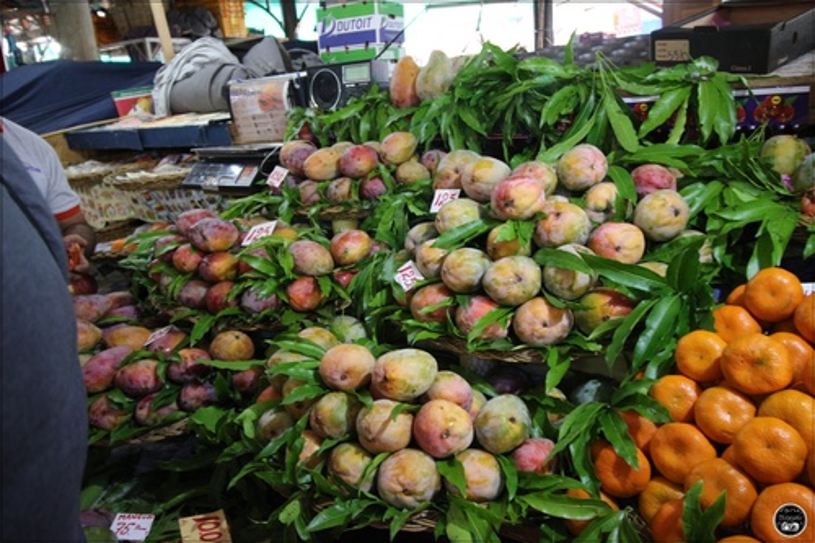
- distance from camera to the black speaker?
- 8 feet
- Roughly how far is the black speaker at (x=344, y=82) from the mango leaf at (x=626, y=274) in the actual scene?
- 4 feet
